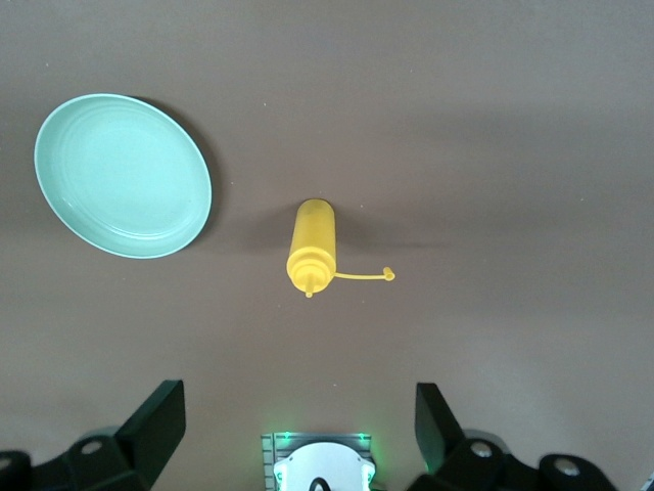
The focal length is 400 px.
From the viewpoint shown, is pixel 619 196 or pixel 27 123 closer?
pixel 27 123

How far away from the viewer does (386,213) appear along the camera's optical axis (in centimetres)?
50.4

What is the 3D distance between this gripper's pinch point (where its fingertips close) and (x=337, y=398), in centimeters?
53.7

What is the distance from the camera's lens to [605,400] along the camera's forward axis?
0.676 metres

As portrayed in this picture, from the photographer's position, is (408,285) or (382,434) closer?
(408,285)

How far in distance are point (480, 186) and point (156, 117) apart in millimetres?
387

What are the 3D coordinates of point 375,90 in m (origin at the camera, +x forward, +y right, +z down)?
(0.436, 0.051, -0.173)

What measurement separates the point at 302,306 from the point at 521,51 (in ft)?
1.352

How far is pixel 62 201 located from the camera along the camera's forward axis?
1.556 ft

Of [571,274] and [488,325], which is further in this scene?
[488,325]

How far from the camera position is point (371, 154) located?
18.48 inches

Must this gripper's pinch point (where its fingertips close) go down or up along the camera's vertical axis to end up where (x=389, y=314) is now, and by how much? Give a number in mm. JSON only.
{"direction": "down", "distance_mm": 39}

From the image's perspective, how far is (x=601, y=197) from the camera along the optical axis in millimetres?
498

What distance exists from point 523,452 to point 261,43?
32.01 inches

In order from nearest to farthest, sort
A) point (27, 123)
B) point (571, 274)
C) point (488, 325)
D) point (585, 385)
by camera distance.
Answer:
1. point (27, 123)
2. point (571, 274)
3. point (488, 325)
4. point (585, 385)

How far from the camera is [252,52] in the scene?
0.417 meters

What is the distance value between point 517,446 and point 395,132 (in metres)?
0.636

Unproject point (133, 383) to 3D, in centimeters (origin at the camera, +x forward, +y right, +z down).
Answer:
(64.1, -32.0, 22.2)

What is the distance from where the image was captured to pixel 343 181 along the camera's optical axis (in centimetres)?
48.4

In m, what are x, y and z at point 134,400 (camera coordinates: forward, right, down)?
(0.659, -0.328, 0.257)

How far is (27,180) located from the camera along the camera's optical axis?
48.0 cm

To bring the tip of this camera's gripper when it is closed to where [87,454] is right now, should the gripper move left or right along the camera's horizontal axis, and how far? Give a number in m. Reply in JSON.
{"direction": "left", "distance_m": 0.052}

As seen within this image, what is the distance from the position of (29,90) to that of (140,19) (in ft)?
0.501

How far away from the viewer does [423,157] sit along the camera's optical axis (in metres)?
0.470

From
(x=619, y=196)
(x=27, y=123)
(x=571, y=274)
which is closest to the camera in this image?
(x=27, y=123)

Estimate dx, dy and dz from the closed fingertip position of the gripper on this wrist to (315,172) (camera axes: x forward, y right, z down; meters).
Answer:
(0.315, -0.006, -0.150)

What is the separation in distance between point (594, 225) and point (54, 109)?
2.164ft
